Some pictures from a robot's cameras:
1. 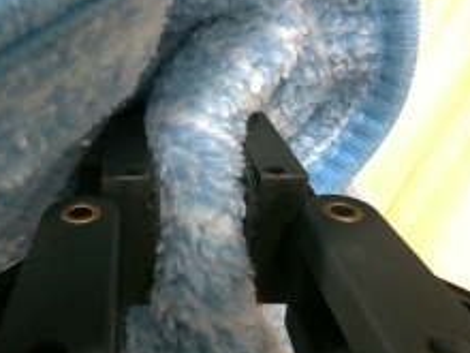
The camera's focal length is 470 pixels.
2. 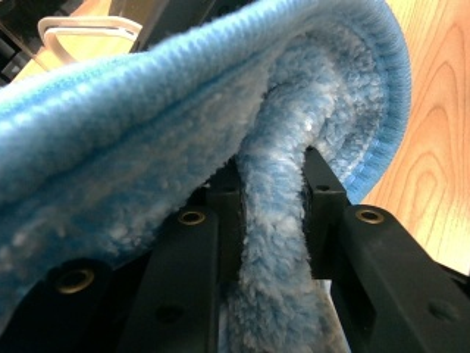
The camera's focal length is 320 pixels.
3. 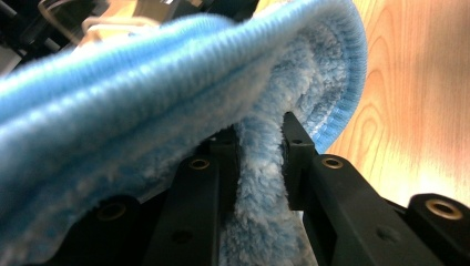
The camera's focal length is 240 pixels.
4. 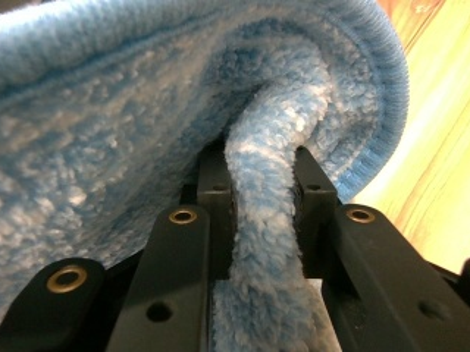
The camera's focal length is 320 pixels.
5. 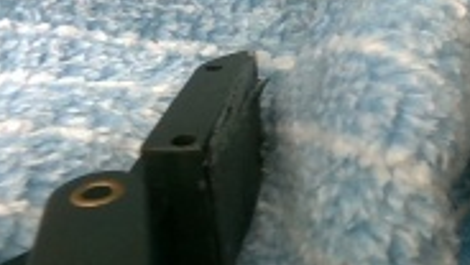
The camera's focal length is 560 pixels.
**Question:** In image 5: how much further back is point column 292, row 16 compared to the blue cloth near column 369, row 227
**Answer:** Approximately 34 millimetres.

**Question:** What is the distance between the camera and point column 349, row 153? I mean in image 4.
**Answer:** Approximately 122 millimetres.

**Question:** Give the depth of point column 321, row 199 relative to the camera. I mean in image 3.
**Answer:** Approximately 70 millimetres.

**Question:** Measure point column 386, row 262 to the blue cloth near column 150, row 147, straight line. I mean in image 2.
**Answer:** Approximately 54 millimetres.

